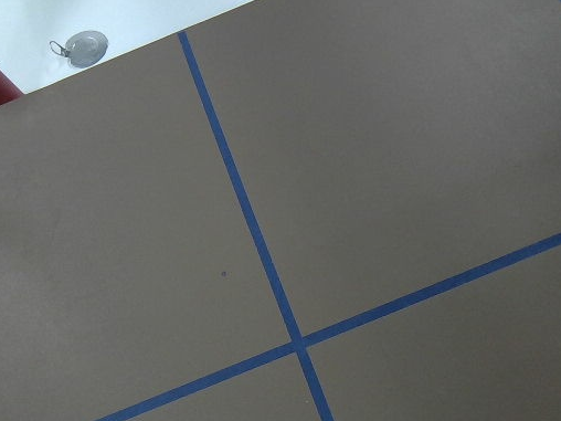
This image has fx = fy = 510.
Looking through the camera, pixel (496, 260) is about 0.462 m away.
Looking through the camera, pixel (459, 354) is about 0.437 m away.
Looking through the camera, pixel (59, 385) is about 0.472 m away.
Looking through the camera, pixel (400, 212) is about 0.490 m away.
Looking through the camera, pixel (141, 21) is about 0.735 m away.
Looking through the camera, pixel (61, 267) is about 0.515 m away.
